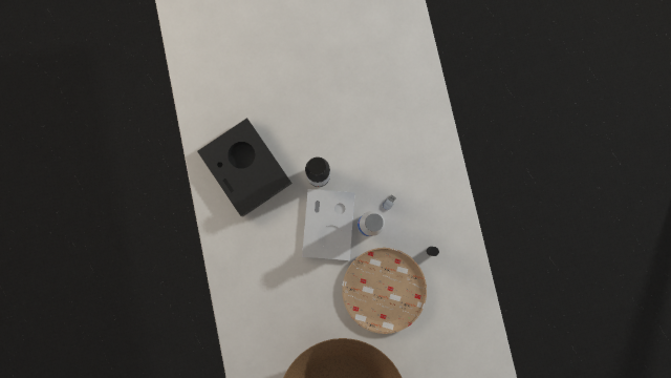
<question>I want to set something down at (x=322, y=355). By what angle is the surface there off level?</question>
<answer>about 62°</answer>
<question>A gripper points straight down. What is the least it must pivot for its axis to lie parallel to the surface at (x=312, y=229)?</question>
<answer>about 90°</answer>
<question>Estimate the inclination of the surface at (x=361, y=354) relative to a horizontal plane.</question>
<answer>about 62°</answer>
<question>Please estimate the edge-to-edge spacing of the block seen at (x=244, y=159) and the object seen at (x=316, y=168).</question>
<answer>about 3 cm</answer>
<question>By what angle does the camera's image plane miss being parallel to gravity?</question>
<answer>about 84°</answer>
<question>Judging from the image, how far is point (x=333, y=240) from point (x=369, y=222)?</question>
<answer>about 14 cm</answer>
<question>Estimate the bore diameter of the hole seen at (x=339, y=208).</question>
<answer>about 2 cm</answer>
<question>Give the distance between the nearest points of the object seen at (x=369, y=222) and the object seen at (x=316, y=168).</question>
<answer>about 9 cm</answer>
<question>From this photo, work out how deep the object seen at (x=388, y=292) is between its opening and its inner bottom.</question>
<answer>about 1 cm</answer>
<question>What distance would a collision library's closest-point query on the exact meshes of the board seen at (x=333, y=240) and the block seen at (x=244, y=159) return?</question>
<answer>about 3 cm</answer>
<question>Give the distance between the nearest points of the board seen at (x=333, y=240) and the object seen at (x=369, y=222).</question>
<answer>about 1 cm</answer>
